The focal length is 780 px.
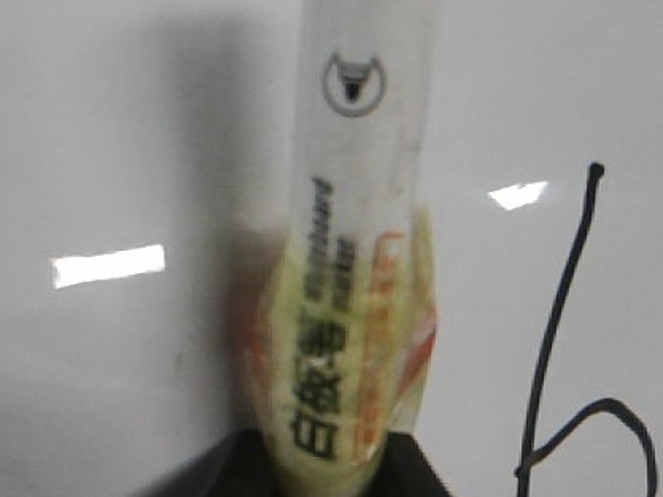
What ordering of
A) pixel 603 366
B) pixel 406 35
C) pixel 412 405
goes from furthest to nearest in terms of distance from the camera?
pixel 603 366 → pixel 412 405 → pixel 406 35

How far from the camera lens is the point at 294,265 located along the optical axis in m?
0.091

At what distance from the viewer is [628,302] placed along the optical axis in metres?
0.146

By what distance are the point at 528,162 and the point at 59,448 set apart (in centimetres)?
8.1

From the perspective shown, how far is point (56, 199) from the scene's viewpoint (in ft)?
0.310

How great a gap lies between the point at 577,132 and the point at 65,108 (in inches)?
3.15

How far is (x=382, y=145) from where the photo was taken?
82 millimetres

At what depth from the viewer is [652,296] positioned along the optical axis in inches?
5.88

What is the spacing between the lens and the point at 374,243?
88 millimetres

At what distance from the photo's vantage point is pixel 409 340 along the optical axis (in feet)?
0.352

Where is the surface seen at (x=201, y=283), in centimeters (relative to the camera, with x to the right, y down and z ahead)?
(-1.7, 0.5, 10.5)

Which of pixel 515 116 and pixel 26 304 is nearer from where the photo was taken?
pixel 26 304

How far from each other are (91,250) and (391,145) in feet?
0.133

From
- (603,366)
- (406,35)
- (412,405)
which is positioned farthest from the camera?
(603,366)

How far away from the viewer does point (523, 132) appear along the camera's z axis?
4.88 inches

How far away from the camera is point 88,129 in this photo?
9.5cm

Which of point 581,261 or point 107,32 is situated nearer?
point 107,32

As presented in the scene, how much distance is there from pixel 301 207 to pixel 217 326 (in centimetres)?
2.7

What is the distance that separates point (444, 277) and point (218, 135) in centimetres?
4.3

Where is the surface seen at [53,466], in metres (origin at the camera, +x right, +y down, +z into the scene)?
(-0.035, 0.028, 0.100)

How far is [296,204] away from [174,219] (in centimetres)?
2.0

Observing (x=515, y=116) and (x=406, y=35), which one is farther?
(x=515, y=116)

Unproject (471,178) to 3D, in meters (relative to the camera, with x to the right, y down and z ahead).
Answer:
(0.022, -0.011, 0.121)
